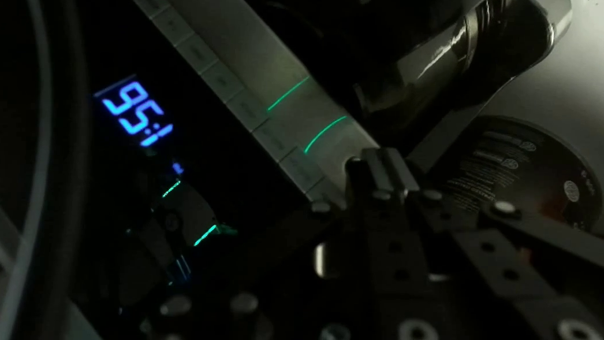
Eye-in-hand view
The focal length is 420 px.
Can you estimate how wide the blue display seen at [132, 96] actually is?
1.4 centimeters
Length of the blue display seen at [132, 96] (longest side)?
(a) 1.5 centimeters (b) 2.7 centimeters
b
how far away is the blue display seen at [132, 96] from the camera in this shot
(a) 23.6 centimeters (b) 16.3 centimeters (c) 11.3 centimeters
b
